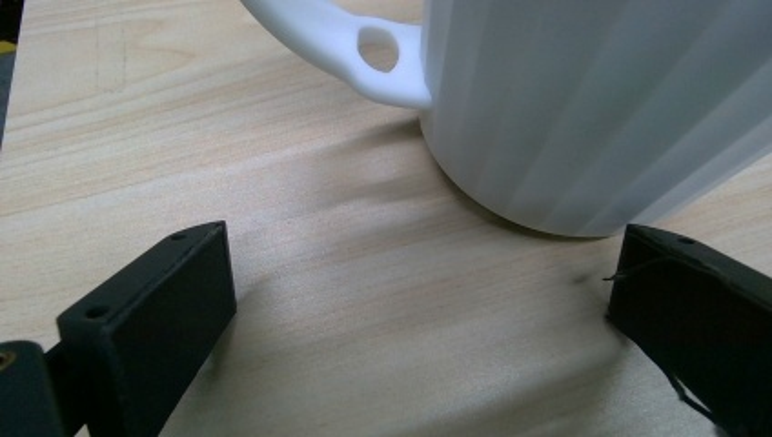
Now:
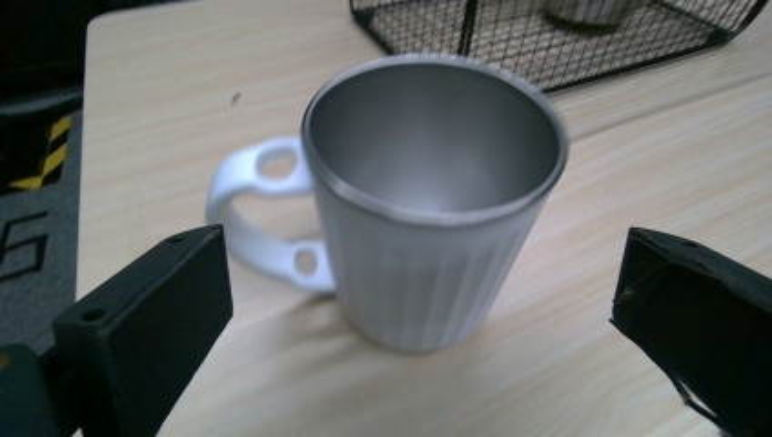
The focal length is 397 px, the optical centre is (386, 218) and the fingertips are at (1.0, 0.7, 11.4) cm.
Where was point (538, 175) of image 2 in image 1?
out of view
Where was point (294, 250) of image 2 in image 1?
[358, 25]
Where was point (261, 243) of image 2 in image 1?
[302, 0]
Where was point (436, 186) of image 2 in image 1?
out of view
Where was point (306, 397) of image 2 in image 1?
[357, 287]
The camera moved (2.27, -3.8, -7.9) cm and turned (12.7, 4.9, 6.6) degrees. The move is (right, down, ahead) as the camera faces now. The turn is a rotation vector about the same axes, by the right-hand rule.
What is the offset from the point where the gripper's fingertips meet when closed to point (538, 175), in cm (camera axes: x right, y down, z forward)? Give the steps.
Same point in image 1: out of view, so can't triangulate
Estimated depth ≈ 14.3 cm
Right of the camera = (x - centre x) · depth / focal length = (538 - 386) · 14.3 / 397 = 5.5 cm
Down from the camera = (y - centre y) · depth / focal length = (175 - 218) · 14.3 / 397 = -1.5 cm
Offset = (right, down, depth) - fingertips = (5.5, -1.5, 14.3) - (1.0, 0.7, 11.4) = (4.5, -2.2, 2.9) cm
Between the fingers? no
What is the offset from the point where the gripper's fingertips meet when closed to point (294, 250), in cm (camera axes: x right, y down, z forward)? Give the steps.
Same point in image 1: (358, 25)
Lens distortion: small
Without the rotation = (358, 25) rotated by (-12.7, -4.9, -6.6) degrees = (311, 129)
Parallax in y = 129 - 250 = -121 px
Pixels from centre = 129 - 218 = -89 px
Depth = (focal length · move down - pixels from centre · move ahead) / parallax = (397 · (-3.8) - (-89) · (-7.9)) / (-121) = (-1508.6 - 703.1) / (-121) = -2211.7 / (-121) = 18.3 cm
Right of the camera = (x - centre x) · depth / focal length = (294 - 386) · 18.3 / 397 = -4.2 cm
Down from the camera = (y - centre y) · depth / focal length = (250 - 218) · 18.3 / 397 = 1.5 cm
Offset = (right, down, depth) - fingertips = (-4.2, 1.5, 18.3) - (1.0, 0.7, 11.4) = (-5.2, 0.8, 6.9) cm
Between the fingers? no
